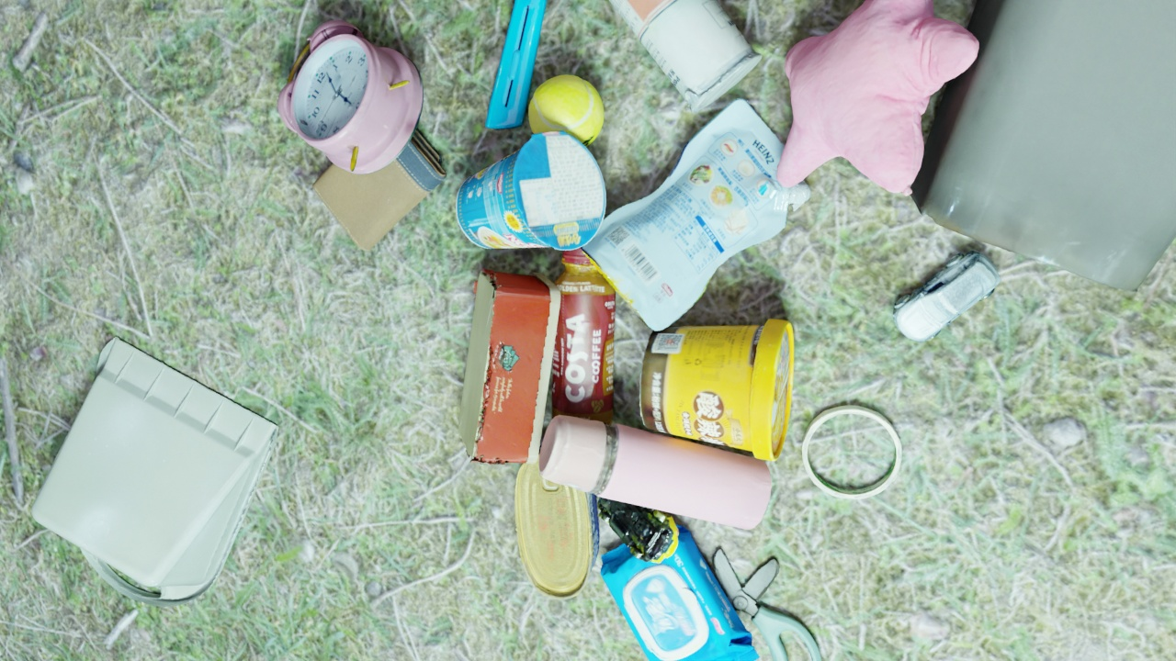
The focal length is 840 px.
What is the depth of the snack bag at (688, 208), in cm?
71.9
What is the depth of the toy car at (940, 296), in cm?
70.4
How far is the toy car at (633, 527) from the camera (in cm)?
78.4
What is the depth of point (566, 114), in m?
0.697
